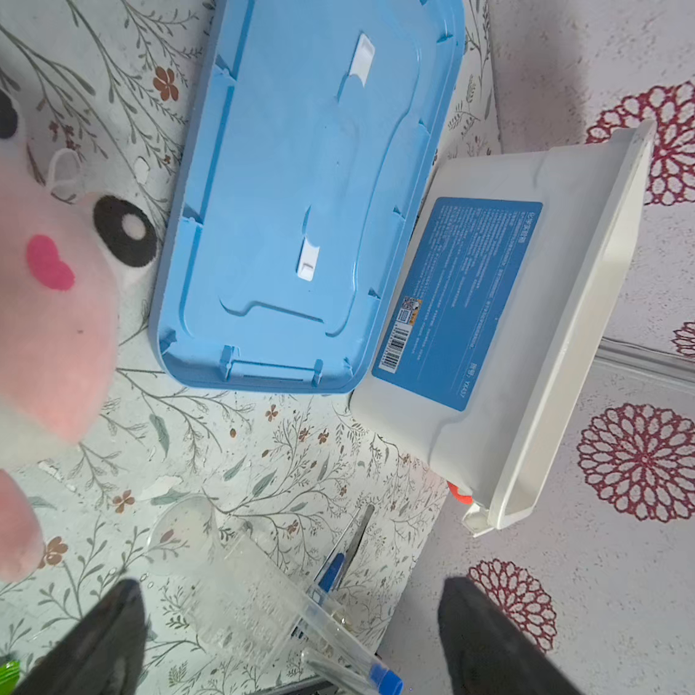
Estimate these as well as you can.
To reach the blue printed label, the blue lid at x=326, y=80 would have to move horizontally in the image, toward the right.
The move from the blue lid at x=326, y=80 to the white bin at x=490, y=444 in camera left/right, up/down and forward/back is 137 millimetres right, 243 millimetres down and 54 millimetres forward.
The vertical direction in the picture that takes the blue printed label to the blue lid is up.
